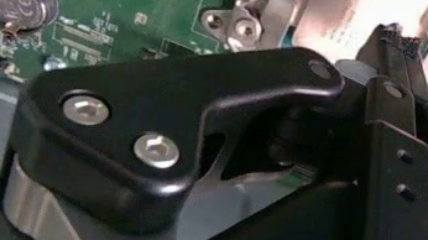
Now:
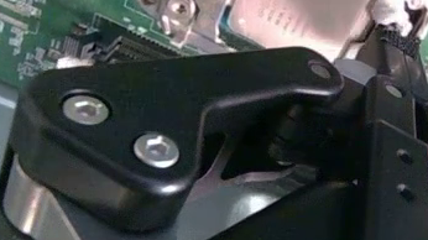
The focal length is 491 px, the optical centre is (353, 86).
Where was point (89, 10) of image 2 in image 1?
[158, 36]
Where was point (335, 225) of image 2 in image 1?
on the gripper
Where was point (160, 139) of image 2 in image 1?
on the gripper
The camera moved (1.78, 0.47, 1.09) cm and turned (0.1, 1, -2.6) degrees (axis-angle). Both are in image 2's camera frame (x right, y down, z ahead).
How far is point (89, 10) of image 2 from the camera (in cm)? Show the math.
Same point in image 1: (158, 36)
Lens distortion: small
With the camera's turn undone = (158, 36) rotated by (-0.1, -1, 2.6) degrees = (151, 27)
Shift in x = 151 - 89 = 62 px
Pixels from centre = 151 - 353 = -202 px
Depth = (focal length * move right - pixels from centre * move ahead) / shift = (491 * 1.78 - (-202) * 1.09) / 62 = (873.98 - (-220.18)) / 62 = 1094.16 / 62 = 17.6 cm
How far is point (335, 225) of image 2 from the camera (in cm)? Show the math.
Same point in image 1: it moves with the camera, so can't triangulate
Estimated depth ~ 7.9 cm
